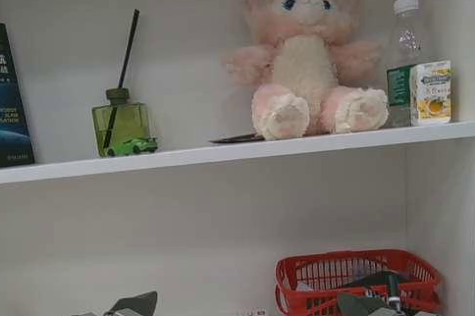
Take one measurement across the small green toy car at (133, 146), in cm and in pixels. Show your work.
True size: about 7.7 cm
Opposite edges: (107, 150), (157, 144)
Apparent size = sqrt((157 - 107)^2 + (150 - 144)^2) = 50 px
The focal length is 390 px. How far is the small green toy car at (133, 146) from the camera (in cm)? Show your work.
Depth = focal length * true size / apparent size = 390 * 7.7 / 50 = 60.1 cm
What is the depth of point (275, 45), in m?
0.60
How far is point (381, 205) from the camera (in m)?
0.71
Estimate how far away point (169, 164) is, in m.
0.50
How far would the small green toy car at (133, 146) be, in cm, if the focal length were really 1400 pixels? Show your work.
Depth = focal length * true size / apparent size = 1400 * 7.7 / 50 = 215.6 cm
